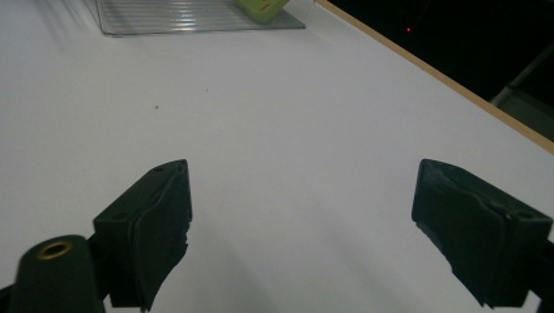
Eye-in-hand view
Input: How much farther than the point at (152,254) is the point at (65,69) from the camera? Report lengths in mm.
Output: 141 mm farther.
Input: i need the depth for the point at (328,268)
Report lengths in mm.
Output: Roughly 156 mm from the viewpoint.
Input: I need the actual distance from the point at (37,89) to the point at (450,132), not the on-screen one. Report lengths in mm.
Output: Roughly 358 mm in a straight line.
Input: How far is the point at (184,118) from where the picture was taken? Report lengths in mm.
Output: 207 mm.
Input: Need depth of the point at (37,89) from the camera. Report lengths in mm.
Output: Estimated at 190 mm.
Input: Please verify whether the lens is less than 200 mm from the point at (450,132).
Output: nope
